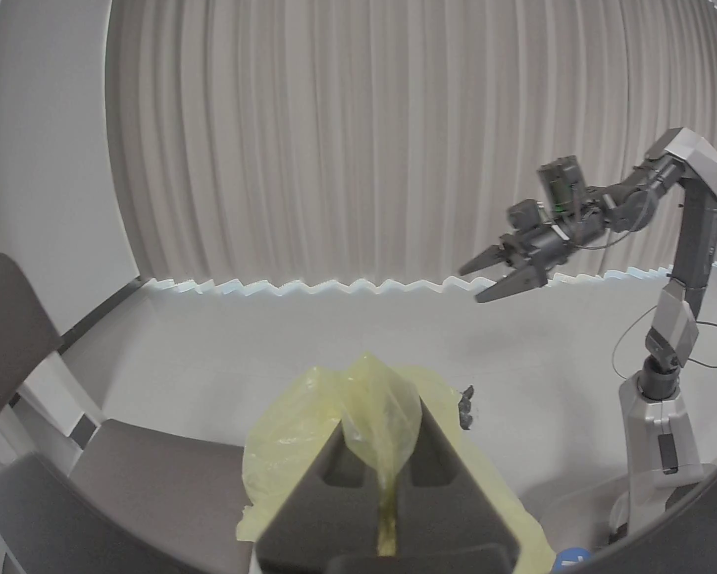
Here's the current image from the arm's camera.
Q: If I'm looking through this camera, how far away is the spot at (x=199, y=132), in m?
A: About 1.20 metres
Q: what depth is the spot at (x=582, y=130) at
Use m.
A: About 0.91 metres
Q: What's the range from the camera to the spot at (x=150, y=174), in m?
A: About 1.31 metres
Q: So how far is the spot at (x=582, y=130) from the spot at (x=150, y=174), in m?
A: About 2.63 metres
Q: For the log: distance between the spot at (x=233, y=237) and the spot at (x=220, y=38), in m?
A: About 1.19 metres
Q: Could you estimate how far the spot at (x=466, y=94) is from the camera, in m?
A: About 0.98 metres
Q: Let me know the depth of the spot at (x=220, y=38). Use m.
A: About 0.92 metres
Q: What is the distance between the camera and the spot at (x=233, y=237), in m?
A: About 1.50 metres
